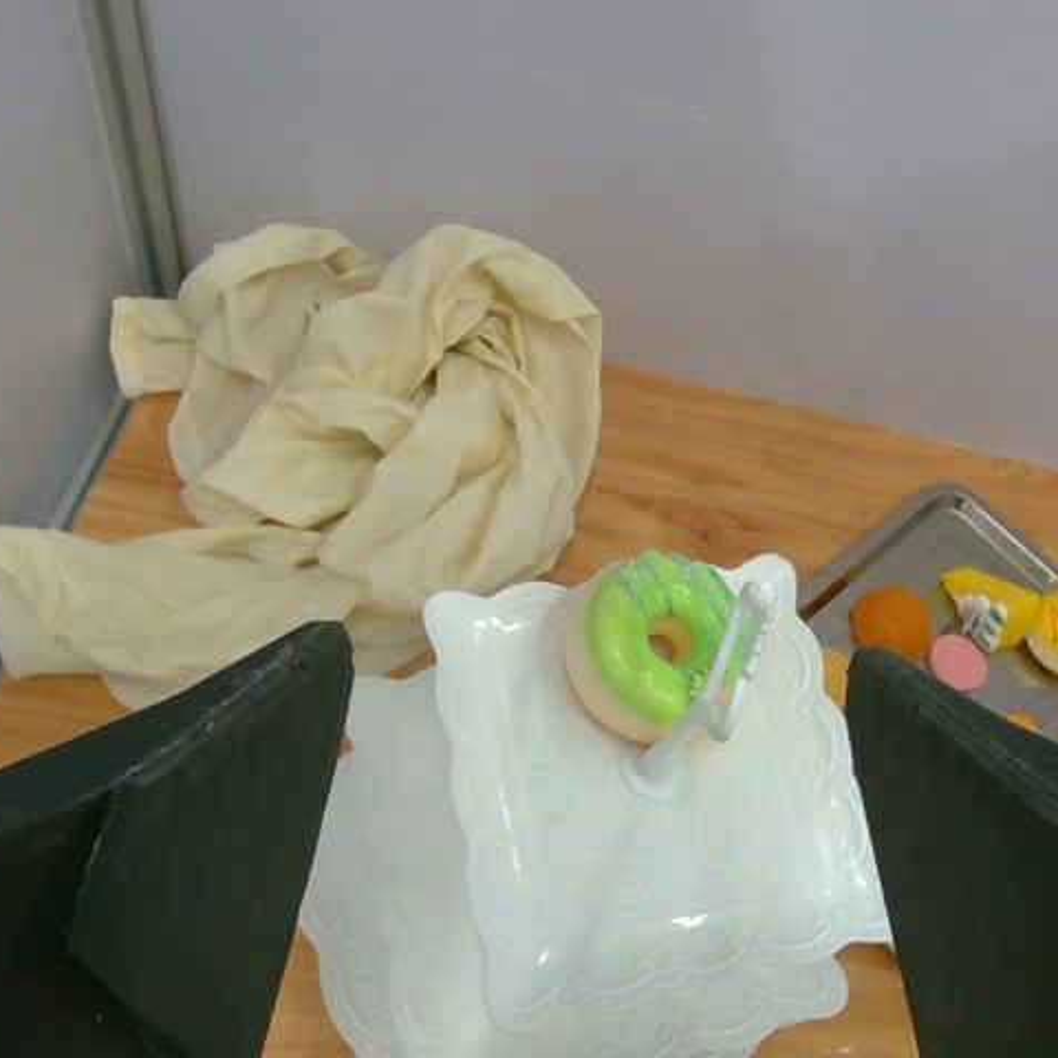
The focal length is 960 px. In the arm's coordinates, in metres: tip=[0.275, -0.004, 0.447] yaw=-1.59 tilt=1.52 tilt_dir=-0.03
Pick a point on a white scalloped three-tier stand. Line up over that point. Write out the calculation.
White scalloped three-tier stand: pixel (587, 898)
Going straight down, the gripper lands at: (479, 937)
Gap right in the picture ≈ 0.034 m
Gap up in the picture ≈ 0.016 m
Picture right, in the arm's axes = (cos(yaw), sin(yaw)) = (cos(-1.59), sin(-1.59)) = (-0.019, -1.000)
Picture up, in the arm's axes = (-sin(yaw), cos(yaw)) = (1.000, -0.019)
Move = gap right × picture right + gap up × picture up = 0.034 × (-0.019, -1.000) + 0.016 × (1.000, -0.019) = (0.015, -0.034) m
Target = tip + move = (0.275, -0.004) + (0.015, -0.034) = (0.290, -0.038) m
Length of the move = √(0.015² + (-0.034)²) = 0.037 m
Lined up before moving (within 0.02 m)? 0.037 ≥ 0.02, so no
